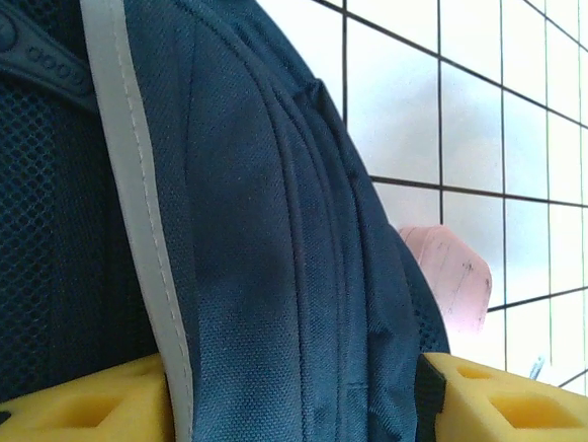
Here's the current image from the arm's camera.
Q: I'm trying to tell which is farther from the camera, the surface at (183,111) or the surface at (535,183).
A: the surface at (535,183)
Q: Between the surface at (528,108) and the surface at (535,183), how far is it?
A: 3.0 in
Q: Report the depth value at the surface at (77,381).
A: 2.9 in
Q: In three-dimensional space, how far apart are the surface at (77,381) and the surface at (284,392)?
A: 1.8 in
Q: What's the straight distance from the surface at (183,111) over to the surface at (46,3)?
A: 1.5 in
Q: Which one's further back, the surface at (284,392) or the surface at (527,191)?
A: the surface at (527,191)
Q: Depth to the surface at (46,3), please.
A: 3.6 in
